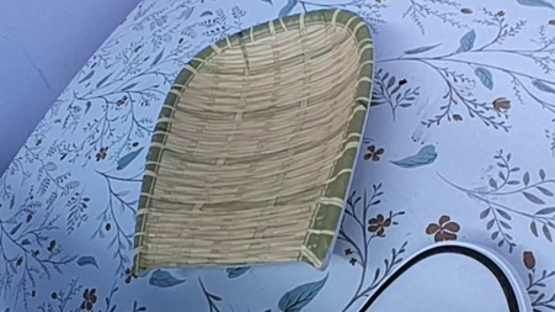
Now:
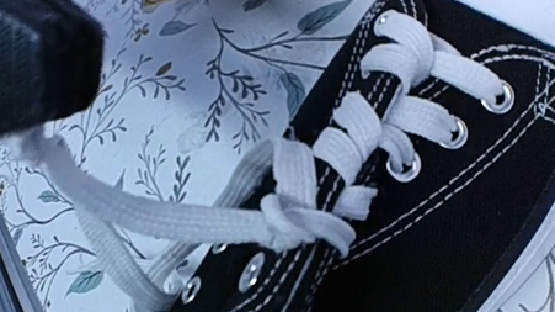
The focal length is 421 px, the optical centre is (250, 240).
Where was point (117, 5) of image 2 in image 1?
[102, 229]
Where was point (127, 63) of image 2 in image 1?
[122, 307]
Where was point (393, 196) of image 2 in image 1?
out of view
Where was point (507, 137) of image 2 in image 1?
out of view
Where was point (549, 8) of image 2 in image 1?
out of view
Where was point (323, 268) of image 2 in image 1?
out of view
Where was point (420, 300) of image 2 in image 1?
out of view
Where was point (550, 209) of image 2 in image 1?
out of view
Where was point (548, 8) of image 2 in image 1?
out of view
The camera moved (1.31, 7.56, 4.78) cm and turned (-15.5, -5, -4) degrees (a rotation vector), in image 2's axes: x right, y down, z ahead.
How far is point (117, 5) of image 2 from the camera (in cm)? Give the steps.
In image 1: (102, 229)
Lens distortion: too large to triangulate
Estimated depth ≈ 28.5 cm
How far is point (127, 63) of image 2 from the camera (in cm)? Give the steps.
In image 1: (122, 307)
Lens distortion: too large to triangulate
Estimated depth ≈ 24.7 cm
